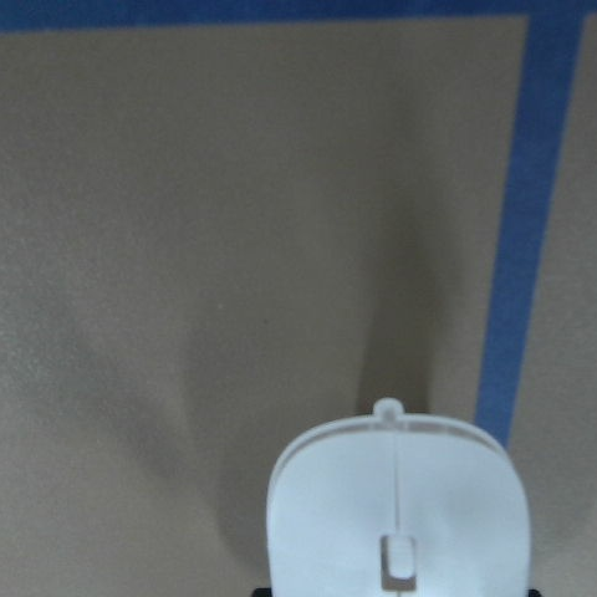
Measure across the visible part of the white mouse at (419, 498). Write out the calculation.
Actual span ≈ 5.7 cm
Edges: (266, 498), (526, 498)
Span in pixels = 526 - 266 = 260 px
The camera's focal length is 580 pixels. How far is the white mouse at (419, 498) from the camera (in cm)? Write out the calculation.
Depth = focal length · actual span / span in pixels = 580 · 5.7 / 260 = 12.7 cm
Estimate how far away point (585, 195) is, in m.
0.12
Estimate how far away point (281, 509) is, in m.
0.13
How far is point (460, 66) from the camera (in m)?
0.11
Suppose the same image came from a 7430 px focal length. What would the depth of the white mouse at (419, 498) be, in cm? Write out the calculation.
Depth = focal length · actual span / span in pixels = 7430 · 5.7 / 260 = 162.9 cm
